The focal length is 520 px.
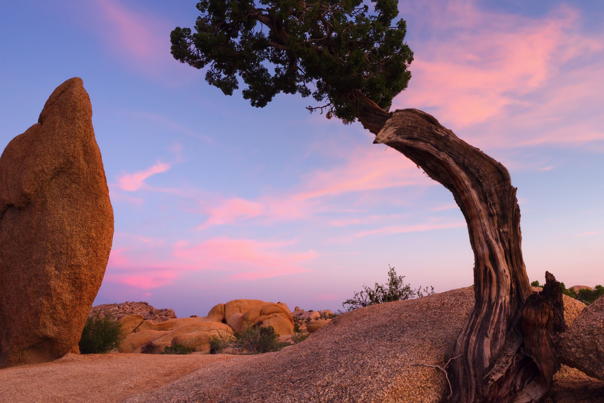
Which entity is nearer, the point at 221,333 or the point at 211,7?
the point at 211,7

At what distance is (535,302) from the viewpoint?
21.1ft

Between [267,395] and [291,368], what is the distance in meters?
0.98

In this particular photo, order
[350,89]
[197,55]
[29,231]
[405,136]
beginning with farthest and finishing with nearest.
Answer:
[29,231] → [197,55] → [350,89] → [405,136]

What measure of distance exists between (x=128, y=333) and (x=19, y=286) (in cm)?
1476

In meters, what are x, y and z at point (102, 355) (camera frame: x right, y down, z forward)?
(-5.61, 4.29, 15.17)

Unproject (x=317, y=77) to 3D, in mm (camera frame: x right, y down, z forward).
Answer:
(294, -2418, 9824)

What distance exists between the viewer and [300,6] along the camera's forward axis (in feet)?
30.3

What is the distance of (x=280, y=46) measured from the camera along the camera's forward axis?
32.7ft

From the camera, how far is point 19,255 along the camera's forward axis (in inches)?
533

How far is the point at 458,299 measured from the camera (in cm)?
955

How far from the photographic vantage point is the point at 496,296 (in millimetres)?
7018

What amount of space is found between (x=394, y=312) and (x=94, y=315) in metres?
15.1

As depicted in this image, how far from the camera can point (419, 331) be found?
790 cm

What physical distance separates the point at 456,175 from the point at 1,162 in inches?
506

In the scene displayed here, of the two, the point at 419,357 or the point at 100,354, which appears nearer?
the point at 419,357

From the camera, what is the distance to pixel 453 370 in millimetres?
6619

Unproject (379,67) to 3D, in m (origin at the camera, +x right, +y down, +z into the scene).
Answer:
(1.43, -2.49, 9.32)

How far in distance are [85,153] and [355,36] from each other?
8.47 metres

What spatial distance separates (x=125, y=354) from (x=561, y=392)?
13.7 meters

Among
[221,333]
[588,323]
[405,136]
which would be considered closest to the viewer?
[588,323]

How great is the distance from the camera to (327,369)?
7.12 m

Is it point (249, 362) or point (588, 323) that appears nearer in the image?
point (588, 323)
